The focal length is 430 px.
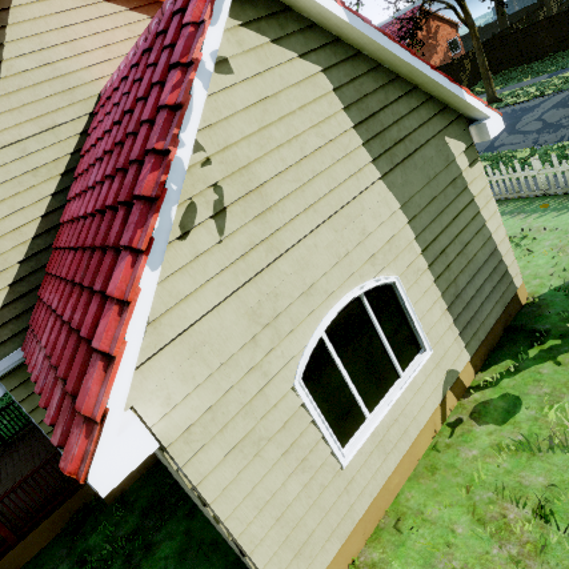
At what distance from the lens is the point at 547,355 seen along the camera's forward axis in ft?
20.7

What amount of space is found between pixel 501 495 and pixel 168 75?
590 cm

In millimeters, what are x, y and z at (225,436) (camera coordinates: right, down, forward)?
(-535, 1416, 4384)

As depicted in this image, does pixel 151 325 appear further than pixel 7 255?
No

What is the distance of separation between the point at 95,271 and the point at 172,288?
1.05 meters

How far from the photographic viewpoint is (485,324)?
22.2 feet

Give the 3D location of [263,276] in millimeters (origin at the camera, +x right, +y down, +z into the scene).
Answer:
(-204, -110, 4491)

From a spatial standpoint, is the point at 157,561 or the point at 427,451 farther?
the point at 157,561

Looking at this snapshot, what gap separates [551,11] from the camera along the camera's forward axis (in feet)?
95.6

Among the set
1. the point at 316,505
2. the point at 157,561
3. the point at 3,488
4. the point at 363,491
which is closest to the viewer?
the point at 316,505

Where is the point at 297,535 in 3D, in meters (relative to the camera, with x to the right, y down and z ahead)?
(0.18, 2.62, 4.95)

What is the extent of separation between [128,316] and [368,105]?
3758mm

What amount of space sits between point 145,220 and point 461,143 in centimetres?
498

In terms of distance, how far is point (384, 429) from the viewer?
559cm

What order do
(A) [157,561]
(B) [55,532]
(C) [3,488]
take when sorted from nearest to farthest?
(A) [157,561] < (B) [55,532] < (C) [3,488]

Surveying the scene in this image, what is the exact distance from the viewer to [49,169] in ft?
25.4

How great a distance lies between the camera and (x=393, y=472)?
18.9 ft

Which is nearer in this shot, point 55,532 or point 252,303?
point 252,303

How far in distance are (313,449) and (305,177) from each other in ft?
9.92

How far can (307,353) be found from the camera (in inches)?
191

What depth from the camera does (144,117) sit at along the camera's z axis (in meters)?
4.15

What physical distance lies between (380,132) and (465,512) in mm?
4689
